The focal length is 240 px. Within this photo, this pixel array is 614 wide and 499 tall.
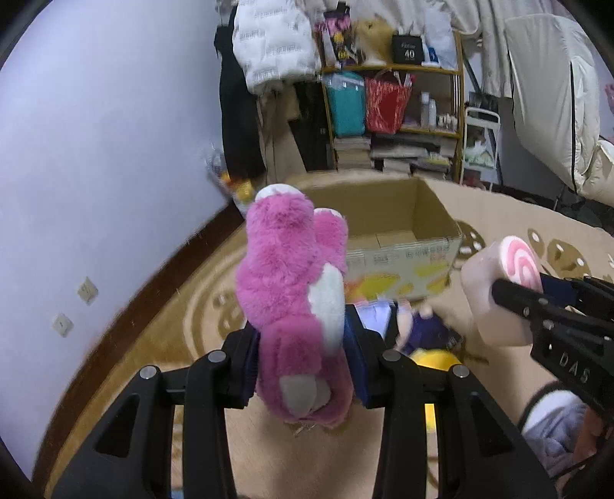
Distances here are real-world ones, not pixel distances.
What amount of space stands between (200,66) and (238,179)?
71.4 centimetres

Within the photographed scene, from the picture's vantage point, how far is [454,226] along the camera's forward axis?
24.0 centimetres

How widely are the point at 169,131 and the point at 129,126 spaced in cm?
22.4

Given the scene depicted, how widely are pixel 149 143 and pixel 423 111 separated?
132.8 cm

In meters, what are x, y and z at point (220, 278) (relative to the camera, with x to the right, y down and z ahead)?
(-0.149, 0.050, 0.407)

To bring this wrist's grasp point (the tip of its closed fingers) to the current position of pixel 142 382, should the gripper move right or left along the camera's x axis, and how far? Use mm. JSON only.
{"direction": "left", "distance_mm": 52}

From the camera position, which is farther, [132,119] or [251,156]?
[251,156]

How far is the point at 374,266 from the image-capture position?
24.7 cm

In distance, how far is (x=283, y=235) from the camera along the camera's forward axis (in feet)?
0.296

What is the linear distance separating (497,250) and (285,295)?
142mm

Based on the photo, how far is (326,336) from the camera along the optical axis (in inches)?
3.58

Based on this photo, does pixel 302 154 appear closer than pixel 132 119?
No

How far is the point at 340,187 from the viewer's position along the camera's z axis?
1.111 feet

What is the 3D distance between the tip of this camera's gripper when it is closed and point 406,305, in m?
0.154

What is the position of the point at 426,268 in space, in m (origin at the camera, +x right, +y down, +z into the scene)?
(0.145, 0.021, 0.254)

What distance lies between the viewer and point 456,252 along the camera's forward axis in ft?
0.775

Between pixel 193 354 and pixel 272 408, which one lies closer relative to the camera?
pixel 272 408

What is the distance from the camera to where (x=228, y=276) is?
41.1cm

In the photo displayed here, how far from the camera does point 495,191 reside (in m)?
1.104

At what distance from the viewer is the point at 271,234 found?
0.090 metres

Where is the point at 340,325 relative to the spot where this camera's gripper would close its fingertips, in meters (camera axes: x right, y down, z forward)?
(0.016, -0.003, -0.034)

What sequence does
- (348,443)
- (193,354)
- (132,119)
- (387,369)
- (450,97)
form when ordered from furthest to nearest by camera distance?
(450,97)
(132,119)
(193,354)
(348,443)
(387,369)

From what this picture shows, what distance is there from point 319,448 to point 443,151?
1.310 metres

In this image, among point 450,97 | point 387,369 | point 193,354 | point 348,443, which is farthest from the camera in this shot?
point 450,97

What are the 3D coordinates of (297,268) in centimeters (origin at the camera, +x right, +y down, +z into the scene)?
(-0.3, 0.7, 9.0)

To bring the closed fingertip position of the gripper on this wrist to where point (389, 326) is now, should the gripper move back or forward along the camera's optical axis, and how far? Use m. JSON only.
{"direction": "forward", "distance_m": 0.088}

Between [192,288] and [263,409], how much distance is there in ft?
0.873
